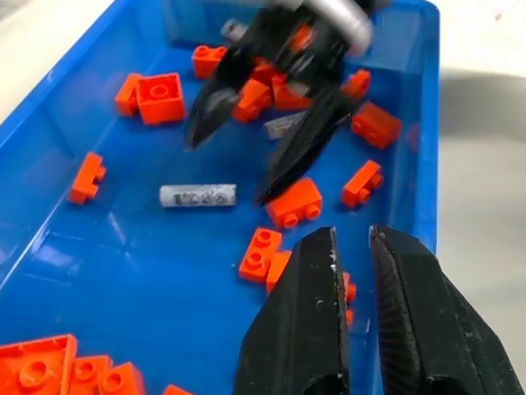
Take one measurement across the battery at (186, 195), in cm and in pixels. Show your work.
Actual size ~ 4.5 cm
Edges: (159, 196), (235, 195)
Size in the image = sqrt((235 - 159)**2 + (196 - 195)**2) = 76 px
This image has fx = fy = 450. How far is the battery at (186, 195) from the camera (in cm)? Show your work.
Depth = focal length * actual size / size in the image = 450 * 4.5 / 76 = 26.6 cm
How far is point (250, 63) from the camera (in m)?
0.27
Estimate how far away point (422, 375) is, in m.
0.06
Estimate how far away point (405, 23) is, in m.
0.34
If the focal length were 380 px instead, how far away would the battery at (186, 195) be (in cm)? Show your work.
Depth = focal length * actual size / size in the image = 380 * 4.5 / 76 = 22.5 cm
